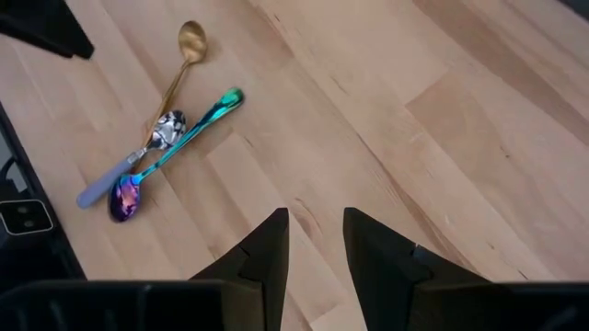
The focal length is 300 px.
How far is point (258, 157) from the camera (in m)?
0.291
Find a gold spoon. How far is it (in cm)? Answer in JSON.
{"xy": [190, 35], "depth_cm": 30.2}
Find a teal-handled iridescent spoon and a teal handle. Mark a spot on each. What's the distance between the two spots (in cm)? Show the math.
Teal-handled iridescent spoon: pixel (123, 197), depth ≈ 31.0 cm
Teal handle: pixel (230, 101), depth ≈ 29.4 cm
Gap in the image plane ≈ 15.0 cm
Depth gap = 31.0 - 29.4 = 1.6 cm
Distance = sqrt(gap in the image plane^2 + depth gap^2) = sqrt(15.0^2 + 1.6^2) = 15.1 cm
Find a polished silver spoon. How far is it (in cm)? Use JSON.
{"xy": [170, 127], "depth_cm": 30.3}
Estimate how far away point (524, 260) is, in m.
0.226
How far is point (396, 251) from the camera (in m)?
0.072
